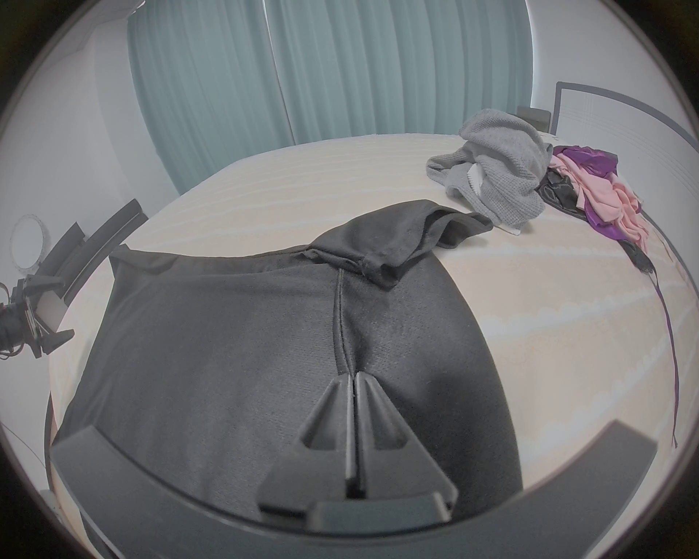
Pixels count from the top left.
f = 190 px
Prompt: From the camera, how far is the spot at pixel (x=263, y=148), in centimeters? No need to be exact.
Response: Estimated at 123 cm.

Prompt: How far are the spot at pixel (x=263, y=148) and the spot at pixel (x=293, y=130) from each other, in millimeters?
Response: It's about 306 mm.

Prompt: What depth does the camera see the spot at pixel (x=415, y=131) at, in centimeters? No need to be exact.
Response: Roughly 102 cm from the viewpoint.

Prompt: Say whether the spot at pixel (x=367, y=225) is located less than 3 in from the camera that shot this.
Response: No

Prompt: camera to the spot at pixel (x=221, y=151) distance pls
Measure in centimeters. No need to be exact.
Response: It's roughly 126 cm from the lens.

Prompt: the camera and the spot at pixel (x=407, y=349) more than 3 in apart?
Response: Yes

